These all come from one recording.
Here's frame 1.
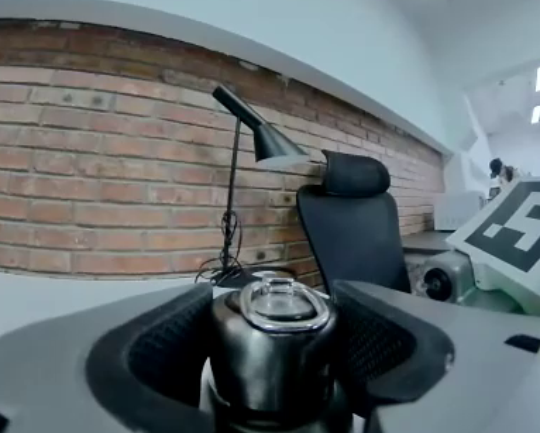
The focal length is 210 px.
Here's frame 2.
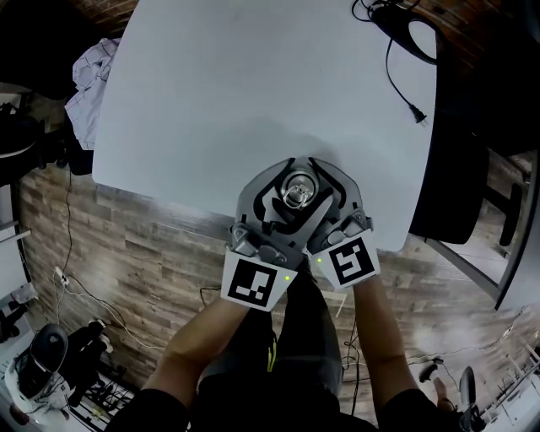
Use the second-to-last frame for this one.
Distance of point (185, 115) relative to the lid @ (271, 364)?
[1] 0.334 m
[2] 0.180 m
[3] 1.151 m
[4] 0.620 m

4

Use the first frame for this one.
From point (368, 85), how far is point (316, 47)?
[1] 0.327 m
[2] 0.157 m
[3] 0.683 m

1

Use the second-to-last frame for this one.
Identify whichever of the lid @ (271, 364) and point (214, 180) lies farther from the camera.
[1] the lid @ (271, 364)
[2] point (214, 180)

2

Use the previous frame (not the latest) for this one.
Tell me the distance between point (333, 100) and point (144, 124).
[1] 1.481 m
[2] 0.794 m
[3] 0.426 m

2

